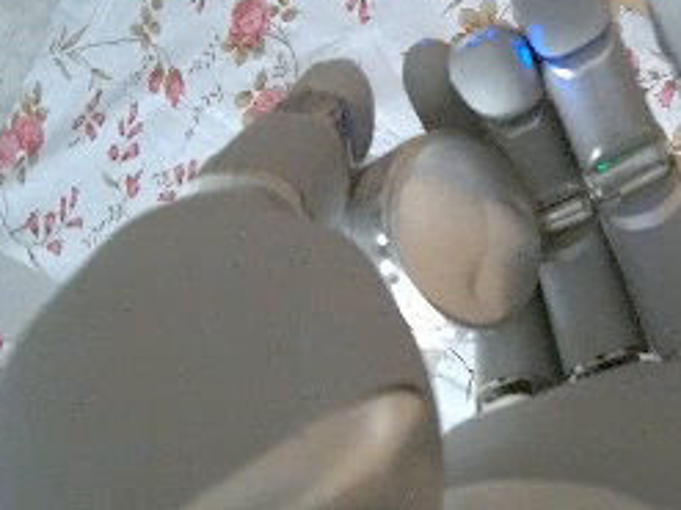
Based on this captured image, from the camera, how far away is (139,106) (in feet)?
2.55

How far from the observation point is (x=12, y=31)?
0.95m

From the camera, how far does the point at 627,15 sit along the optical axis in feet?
1.59

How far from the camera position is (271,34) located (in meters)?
0.69

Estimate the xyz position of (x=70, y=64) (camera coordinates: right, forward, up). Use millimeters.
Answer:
(-323, 841, 222)

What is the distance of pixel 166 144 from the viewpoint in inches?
29.43

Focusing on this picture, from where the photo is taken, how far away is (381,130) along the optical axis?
60.4 centimetres

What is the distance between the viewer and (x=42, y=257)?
832mm

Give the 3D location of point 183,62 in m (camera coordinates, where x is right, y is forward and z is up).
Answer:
(-0.171, 0.747, 0.206)

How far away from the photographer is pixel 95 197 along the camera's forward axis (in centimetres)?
79.8

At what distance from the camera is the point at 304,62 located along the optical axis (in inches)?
26.01
